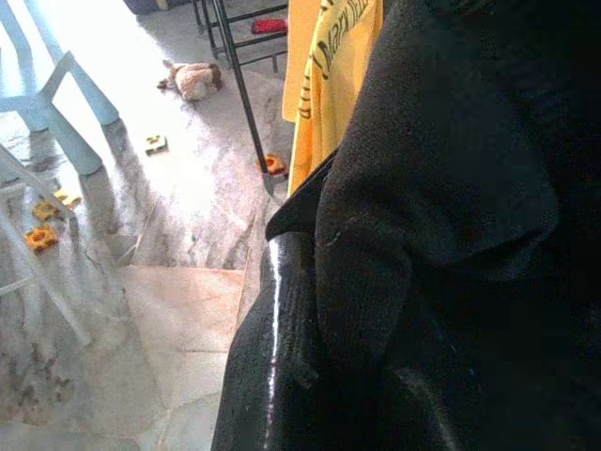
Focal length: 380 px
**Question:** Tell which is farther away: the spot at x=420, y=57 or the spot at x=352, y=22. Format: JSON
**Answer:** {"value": "spot at x=352, y=22"}

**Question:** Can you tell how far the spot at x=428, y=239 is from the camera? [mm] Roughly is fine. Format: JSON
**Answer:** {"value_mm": 62}

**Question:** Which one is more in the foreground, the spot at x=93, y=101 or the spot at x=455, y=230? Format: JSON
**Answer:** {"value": "spot at x=455, y=230"}

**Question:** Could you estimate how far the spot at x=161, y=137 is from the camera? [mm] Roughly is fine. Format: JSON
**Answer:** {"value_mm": 1124}

